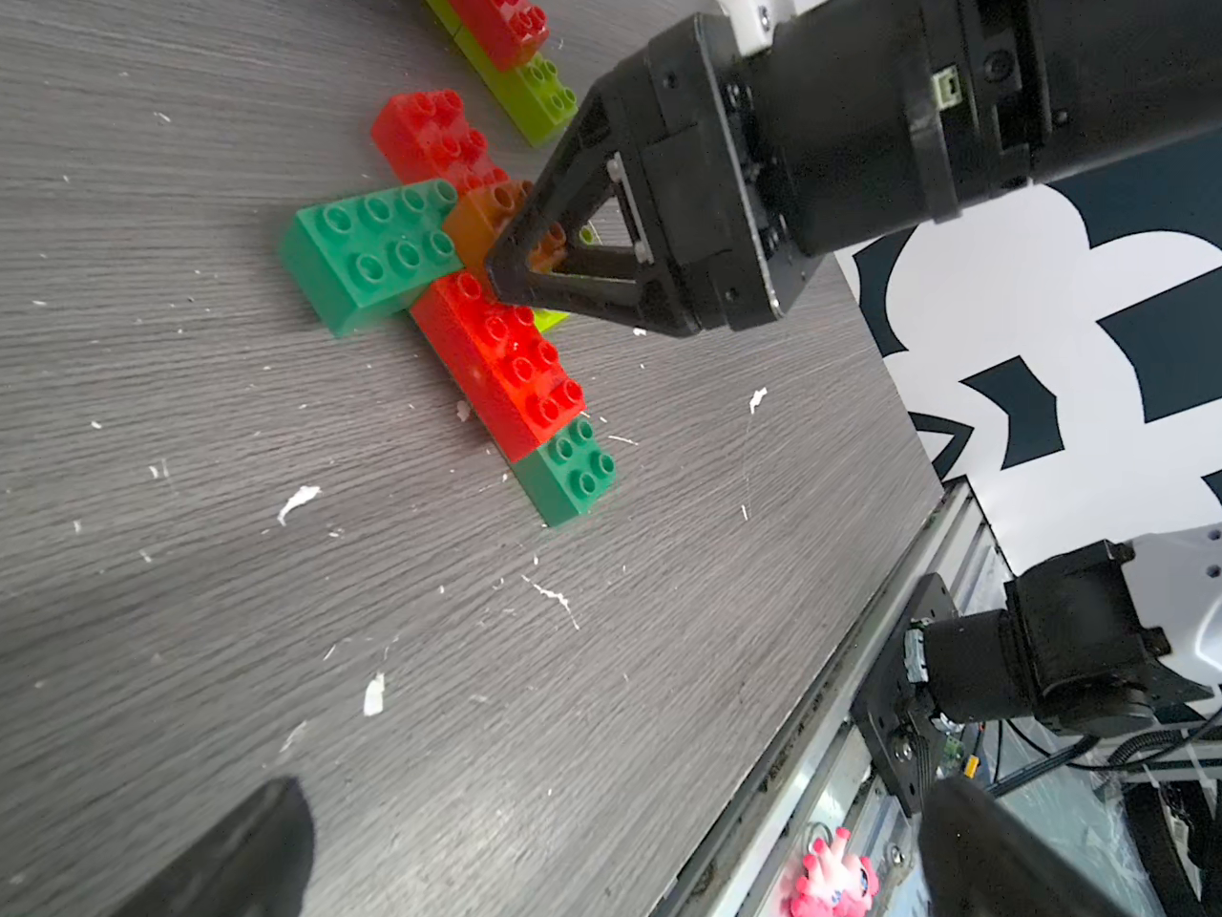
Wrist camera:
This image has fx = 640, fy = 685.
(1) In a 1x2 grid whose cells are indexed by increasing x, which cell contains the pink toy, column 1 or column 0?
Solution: column 1
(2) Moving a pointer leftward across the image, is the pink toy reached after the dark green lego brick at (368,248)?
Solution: no
